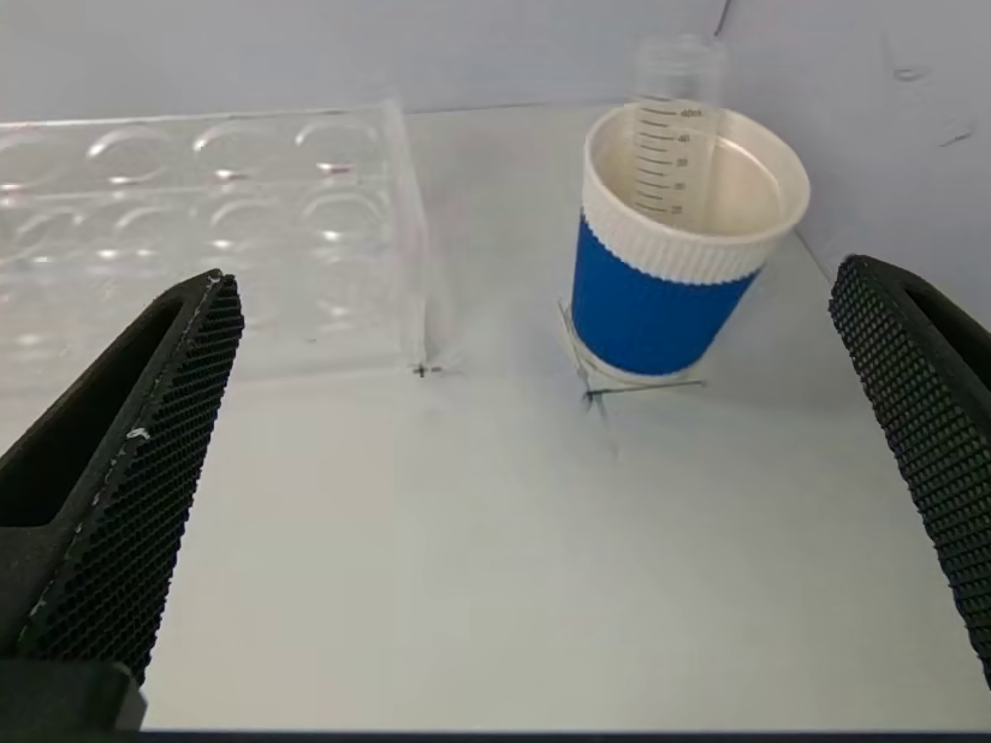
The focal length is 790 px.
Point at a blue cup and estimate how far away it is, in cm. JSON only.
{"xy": [682, 238], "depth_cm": 24.5}
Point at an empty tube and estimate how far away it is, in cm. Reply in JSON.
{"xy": [677, 124], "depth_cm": 29.4}
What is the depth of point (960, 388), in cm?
9.3
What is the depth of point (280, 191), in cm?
30.7
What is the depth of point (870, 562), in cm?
27.4
